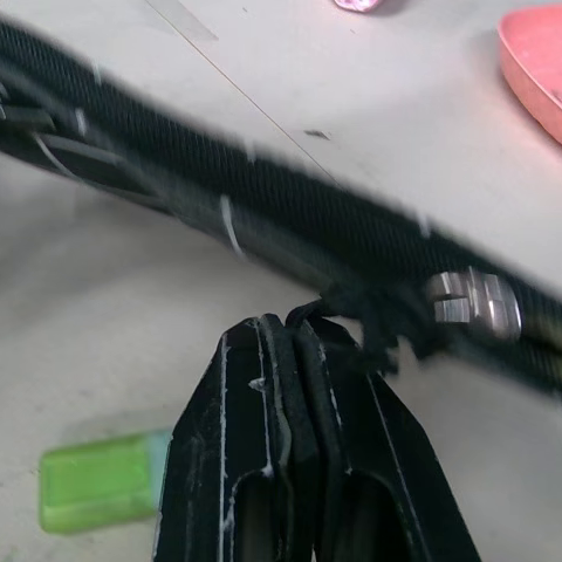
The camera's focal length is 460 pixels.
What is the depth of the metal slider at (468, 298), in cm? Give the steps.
Actual size ≈ 1.4 cm
Endpoints: (426, 287), (520, 312)
Apparent size = √((520 − 426)² + (312 − 287)²) = 97 px
Distance from the camera = focal length × actual size / apparent size = 460 × 1.4 / 97 = 6.6 cm
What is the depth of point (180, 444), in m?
0.06
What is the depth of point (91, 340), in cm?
18.7
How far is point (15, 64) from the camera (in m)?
0.09
